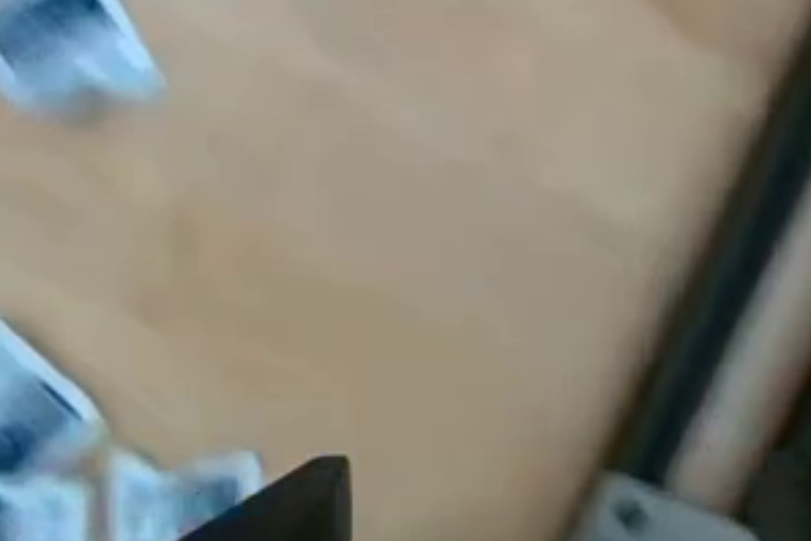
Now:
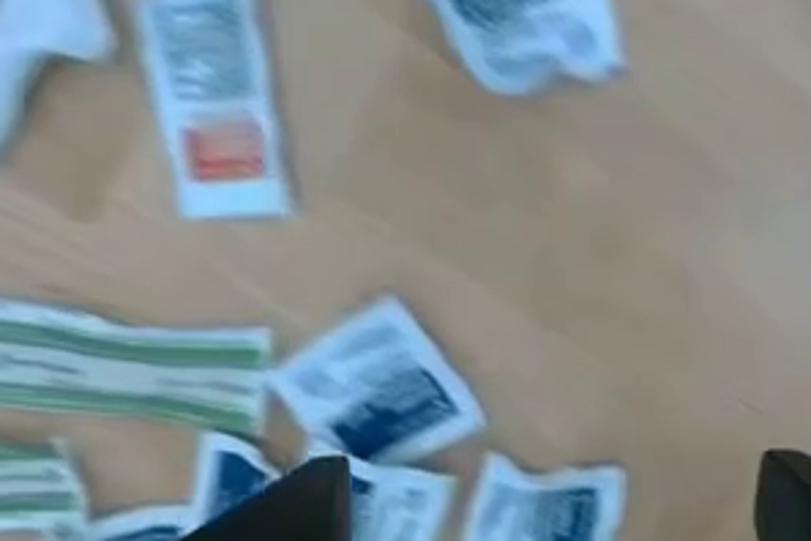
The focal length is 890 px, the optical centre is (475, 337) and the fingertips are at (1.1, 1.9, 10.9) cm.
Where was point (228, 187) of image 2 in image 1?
out of view
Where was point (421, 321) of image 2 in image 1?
[28, 337]
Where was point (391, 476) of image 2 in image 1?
[27, 491]
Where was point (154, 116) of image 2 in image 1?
out of view
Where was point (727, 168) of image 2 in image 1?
[280, 160]
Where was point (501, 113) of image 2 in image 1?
[66, 141]
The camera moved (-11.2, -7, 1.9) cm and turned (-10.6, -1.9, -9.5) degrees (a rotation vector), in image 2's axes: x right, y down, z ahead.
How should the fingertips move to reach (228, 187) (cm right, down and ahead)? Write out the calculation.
Same point in image 1: out of view, so can't triangulate
Depth ≈ 25.0 cm
Right of the camera = (x − centre x) × depth / focal length = (228 − 475) × 25.0 / 890 = -6.9 cm
Down from the camera = (y − centre y) × depth / focal length = (187 − 337) × 25.0 / 890 = -4.2 cm
Offset = (right, down, depth) − fingertips = (-6.9, -4.2, 25.0) − (1.1, 1.9, 10.9) = (-8.0, -6.1, 14.1) cm
Between the fingers? no
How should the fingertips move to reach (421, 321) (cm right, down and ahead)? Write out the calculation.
Same point in image 1: (28, 337)
Lens distortion: small
Corrected for the turn = (28, 337) rotated by (10.6, 1.9, 9.5) degrees = (74, 100)
Shift in x = 74 − 421 = -347 px
Pixels from centre = 74 − 475 = -401 px
Depth = (focal length × move right − pixels from centre × move ahead) / shift = (890 × (-11.2) − (-401) × 1.9) / (-347) = (-9968 − (-761.9)) / (-347) = -9206.1 / (-347) = 26.5 cm
Right of the camera = (x − centre x) × depth / focal length = (421 − 475) × 26.5 / 890 = -1.6 cm
Down from the camera = (y − centre y) × depth / focal length = (321 − 337) × 26.5 / 890 = -0.5 cm
Offset = (right, down, depth) − fingertips = (-1.6, -0.5, 26.5) − (1.1, 1.9, 10.9) = (-2.7, -2.4, 15.6) cm
Between the fingers? no
